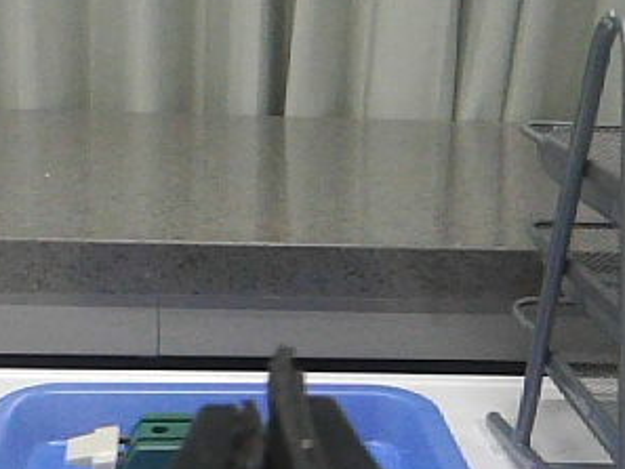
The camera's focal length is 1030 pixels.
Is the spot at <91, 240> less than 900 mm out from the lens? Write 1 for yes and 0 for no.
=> 1
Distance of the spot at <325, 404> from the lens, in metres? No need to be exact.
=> Approximately 0.12 m
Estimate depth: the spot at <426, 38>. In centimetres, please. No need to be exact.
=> Approximately 135 cm
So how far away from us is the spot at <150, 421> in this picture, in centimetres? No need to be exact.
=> Approximately 54 cm
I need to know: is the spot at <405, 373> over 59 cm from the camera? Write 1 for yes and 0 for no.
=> 1
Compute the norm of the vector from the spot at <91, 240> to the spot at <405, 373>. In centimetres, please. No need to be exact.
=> Approximately 25 cm
